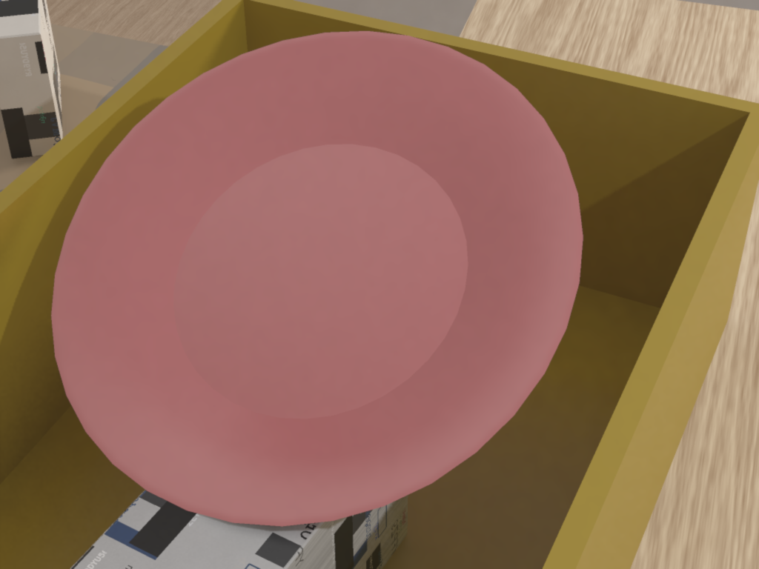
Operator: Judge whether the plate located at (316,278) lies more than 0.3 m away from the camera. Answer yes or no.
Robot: Yes
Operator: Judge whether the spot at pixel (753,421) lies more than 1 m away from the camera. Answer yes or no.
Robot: No
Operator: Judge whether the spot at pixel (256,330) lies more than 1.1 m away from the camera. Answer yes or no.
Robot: No
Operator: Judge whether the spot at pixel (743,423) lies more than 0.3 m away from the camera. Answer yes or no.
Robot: Yes
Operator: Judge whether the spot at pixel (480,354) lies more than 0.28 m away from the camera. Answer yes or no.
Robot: Yes
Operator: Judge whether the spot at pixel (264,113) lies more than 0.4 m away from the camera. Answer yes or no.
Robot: Yes
